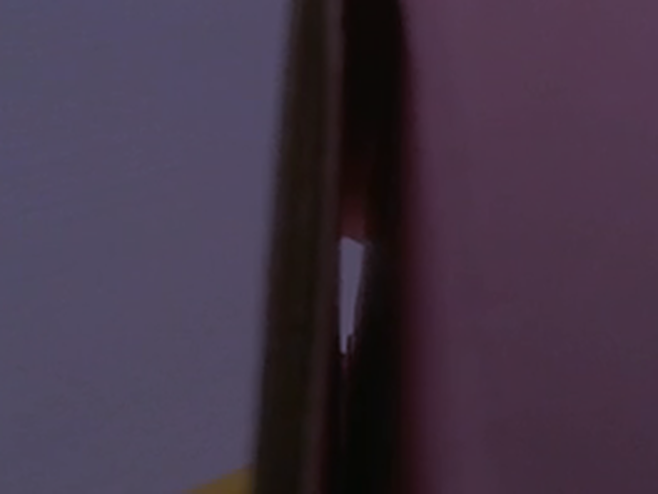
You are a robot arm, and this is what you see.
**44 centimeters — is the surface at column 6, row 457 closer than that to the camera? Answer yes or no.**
Yes

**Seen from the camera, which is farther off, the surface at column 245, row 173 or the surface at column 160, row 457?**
The surface at column 245, row 173

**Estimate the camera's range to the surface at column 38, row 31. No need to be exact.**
Approx. 24 centimeters

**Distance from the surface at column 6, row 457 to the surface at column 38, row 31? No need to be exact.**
Approx. 10 centimeters

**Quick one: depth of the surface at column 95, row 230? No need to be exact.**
Approx. 23 centimeters

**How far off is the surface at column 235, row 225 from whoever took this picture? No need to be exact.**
Approx. 25 centimeters

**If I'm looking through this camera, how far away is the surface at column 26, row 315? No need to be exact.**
Approx. 21 centimeters

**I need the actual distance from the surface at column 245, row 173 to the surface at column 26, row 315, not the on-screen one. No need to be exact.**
Approx. 7 centimeters

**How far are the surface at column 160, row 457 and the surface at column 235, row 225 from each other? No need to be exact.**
Approx. 6 centimeters

